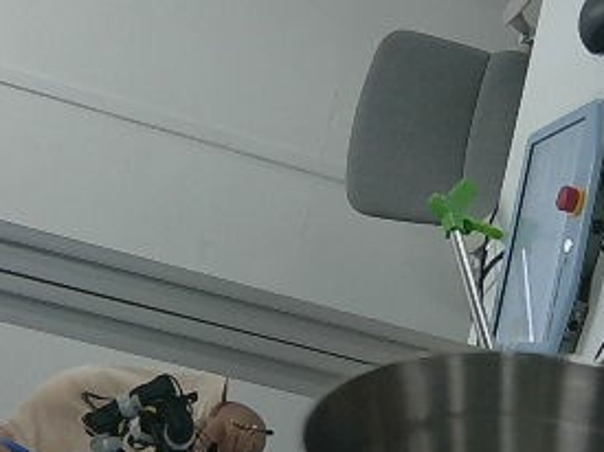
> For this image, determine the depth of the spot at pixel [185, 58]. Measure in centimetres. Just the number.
271.8
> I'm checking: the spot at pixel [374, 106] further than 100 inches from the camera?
No
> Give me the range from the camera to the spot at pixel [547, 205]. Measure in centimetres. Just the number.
118.4
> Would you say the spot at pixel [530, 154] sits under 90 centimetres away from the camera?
No
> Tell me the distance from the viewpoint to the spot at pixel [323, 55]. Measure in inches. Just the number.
109.6
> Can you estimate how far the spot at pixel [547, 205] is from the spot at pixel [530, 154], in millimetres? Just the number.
123
